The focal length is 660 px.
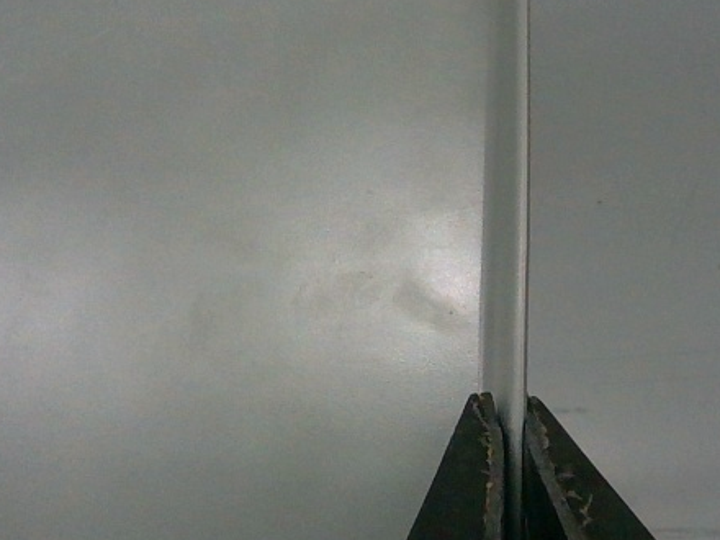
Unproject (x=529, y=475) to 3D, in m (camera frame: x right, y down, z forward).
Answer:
(0.021, 0.026, 0.080)

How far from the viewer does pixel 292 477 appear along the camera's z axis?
112 mm

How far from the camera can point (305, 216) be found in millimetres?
128

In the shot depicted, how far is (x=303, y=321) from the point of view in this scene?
121 mm

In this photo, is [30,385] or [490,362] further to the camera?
[30,385]

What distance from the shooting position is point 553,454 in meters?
0.080

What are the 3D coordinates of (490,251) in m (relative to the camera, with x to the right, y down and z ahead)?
(0.023, -0.003, 0.114)

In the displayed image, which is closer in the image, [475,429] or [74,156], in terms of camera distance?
[475,429]

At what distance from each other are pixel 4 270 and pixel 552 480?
127 millimetres

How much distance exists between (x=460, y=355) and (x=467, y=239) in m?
0.021

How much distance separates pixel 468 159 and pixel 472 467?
0.061m

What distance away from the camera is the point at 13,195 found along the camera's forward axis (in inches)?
6.20

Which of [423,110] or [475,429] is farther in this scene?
[423,110]

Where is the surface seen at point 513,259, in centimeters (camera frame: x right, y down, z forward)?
(2.8, -0.2, 11.8)

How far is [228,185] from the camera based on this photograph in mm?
137

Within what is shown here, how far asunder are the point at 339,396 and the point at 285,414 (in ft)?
0.034

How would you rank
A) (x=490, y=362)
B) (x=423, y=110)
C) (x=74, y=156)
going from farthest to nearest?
(x=74, y=156), (x=423, y=110), (x=490, y=362)

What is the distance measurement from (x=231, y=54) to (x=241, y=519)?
97 millimetres

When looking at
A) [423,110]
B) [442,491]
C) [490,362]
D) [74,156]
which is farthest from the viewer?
[74,156]

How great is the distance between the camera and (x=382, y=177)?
0.125m

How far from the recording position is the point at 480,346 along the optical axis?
0.350 feet

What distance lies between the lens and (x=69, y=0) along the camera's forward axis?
17.8 centimetres

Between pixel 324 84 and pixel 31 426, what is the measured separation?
0.088 meters
